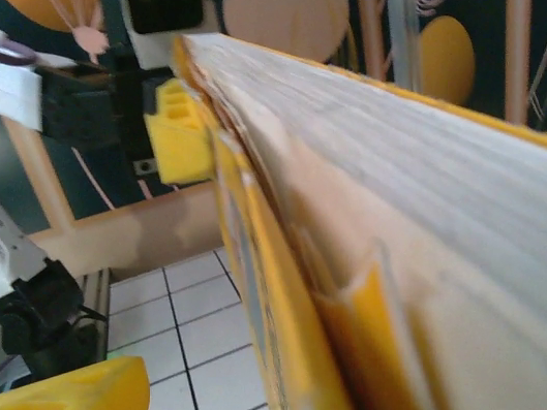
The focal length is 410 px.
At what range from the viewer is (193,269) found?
729 millimetres

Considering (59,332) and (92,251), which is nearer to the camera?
(59,332)

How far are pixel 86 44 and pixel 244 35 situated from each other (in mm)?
282

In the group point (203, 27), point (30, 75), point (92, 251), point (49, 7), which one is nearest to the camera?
point (203, 27)

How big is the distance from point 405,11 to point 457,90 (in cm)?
19.7

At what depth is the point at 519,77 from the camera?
678 millimetres

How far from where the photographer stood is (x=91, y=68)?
0.360 meters

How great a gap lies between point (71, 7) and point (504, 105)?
746 mm

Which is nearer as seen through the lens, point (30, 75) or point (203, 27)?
point (203, 27)

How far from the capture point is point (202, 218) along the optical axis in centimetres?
84.9

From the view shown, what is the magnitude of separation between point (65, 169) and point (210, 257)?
0.306m

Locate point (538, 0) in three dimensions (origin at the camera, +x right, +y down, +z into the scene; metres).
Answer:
(0.395, -0.305, 0.618)

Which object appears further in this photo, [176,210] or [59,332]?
[176,210]

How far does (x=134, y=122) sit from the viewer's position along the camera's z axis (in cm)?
24.1

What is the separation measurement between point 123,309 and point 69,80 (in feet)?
1.418

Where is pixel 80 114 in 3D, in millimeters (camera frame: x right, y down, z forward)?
(-151, -71, 320)

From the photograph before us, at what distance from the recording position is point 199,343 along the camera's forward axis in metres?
0.526

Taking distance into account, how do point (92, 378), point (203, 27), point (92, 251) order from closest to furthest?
point (92, 378), point (203, 27), point (92, 251)

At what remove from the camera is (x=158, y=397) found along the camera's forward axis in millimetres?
449

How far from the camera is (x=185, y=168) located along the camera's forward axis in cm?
19.4

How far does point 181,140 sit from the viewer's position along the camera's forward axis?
189 mm

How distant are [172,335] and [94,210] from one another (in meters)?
0.346

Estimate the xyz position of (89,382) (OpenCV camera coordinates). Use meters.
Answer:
(-0.035, 0.034, 0.076)
